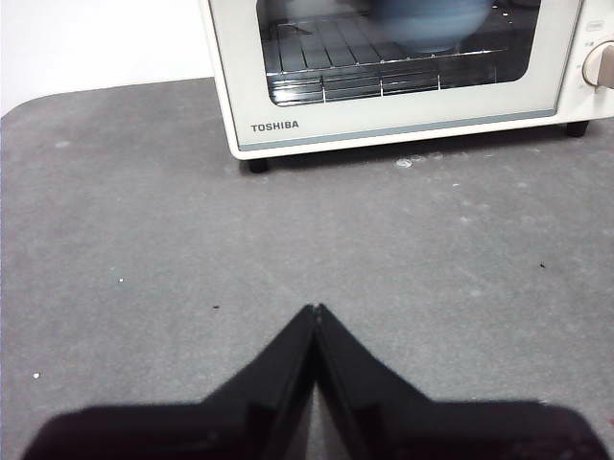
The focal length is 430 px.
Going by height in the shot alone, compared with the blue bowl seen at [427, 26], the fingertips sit lower.
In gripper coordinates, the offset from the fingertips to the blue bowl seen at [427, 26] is 9 cm right, 10 cm up and 29 cm forward.
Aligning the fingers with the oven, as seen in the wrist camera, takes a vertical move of 6 cm up.
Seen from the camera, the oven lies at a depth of 37 cm.
